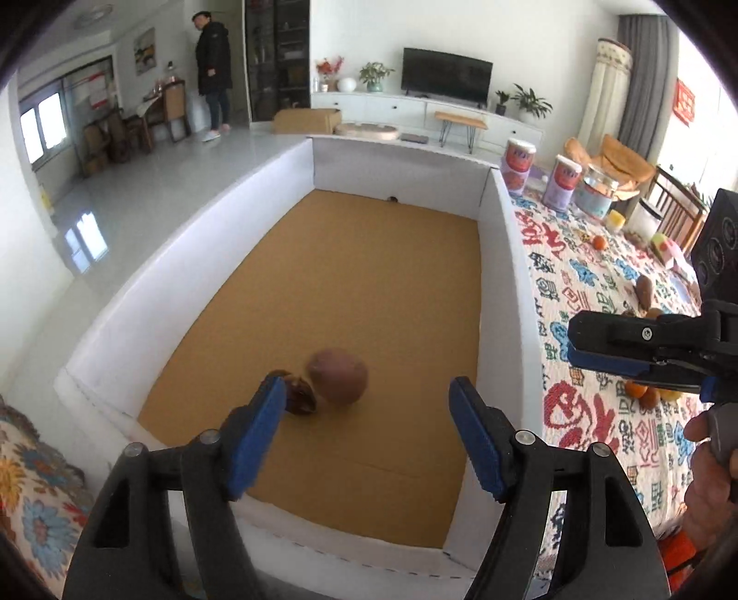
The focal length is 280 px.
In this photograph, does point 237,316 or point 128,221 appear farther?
point 128,221

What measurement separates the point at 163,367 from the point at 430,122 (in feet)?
9.456

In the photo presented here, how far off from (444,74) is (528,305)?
9.624 ft

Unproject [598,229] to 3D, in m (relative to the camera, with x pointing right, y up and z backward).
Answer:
(0.535, 0.174, -0.475)

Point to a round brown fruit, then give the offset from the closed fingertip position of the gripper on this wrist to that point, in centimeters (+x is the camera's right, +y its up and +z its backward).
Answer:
[338,376], offset (-1.8, -1.4, -6.1)

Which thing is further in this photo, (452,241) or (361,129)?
(361,129)

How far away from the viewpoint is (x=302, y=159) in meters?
0.373

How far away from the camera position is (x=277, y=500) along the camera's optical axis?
16.4cm

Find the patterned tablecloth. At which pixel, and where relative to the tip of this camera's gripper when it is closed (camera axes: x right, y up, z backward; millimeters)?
(591, 416), offset (235, -80, -80)

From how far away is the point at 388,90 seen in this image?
2.251 metres

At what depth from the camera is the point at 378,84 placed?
219.8 centimetres

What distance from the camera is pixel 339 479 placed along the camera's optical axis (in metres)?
0.179

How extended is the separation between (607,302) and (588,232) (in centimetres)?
22.9

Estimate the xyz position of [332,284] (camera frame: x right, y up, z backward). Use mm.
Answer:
(-36, 23, -310)

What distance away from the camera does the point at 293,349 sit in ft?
0.829

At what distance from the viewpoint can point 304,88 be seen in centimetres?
229.7

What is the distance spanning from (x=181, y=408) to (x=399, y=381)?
196 mm

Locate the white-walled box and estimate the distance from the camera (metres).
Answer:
(508,259), 0.220 metres

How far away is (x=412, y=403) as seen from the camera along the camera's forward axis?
224 mm

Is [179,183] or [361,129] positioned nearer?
[179,183]
